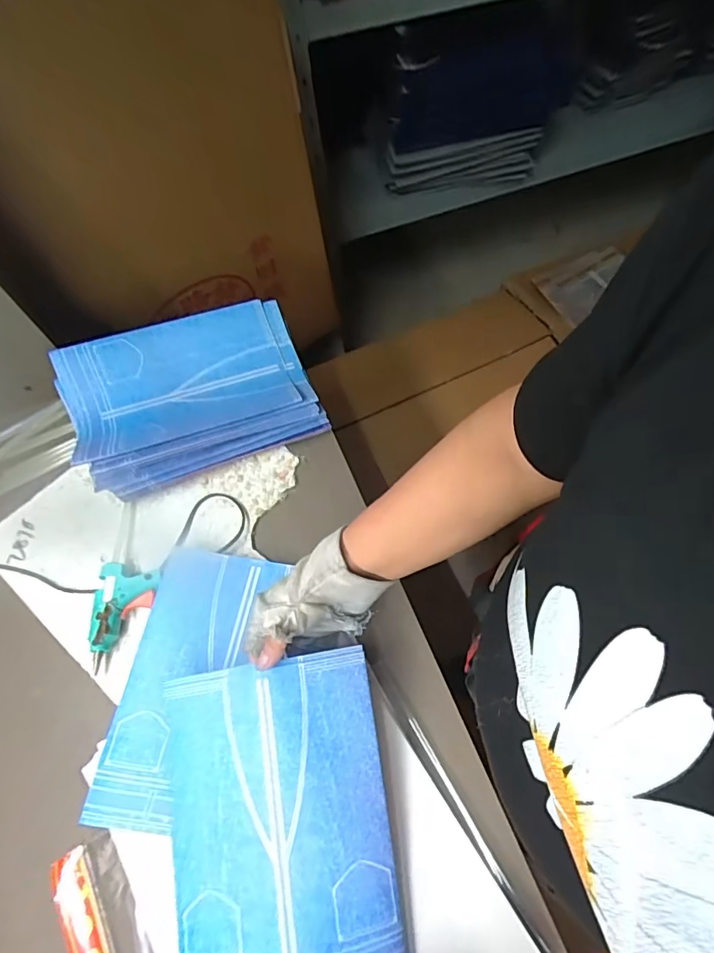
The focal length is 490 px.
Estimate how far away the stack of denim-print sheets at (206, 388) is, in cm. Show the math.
Edge pixels: (73, 464), (319, 400)
True size ≈ 34.9 cm
Size in the image = √((319 − 73)² + (464 − 400)²) = 254 px
Distance from the camera = focal length × true size ÷ size in the image = 490 × 34.9 ÷ 254 = 67.3 cm
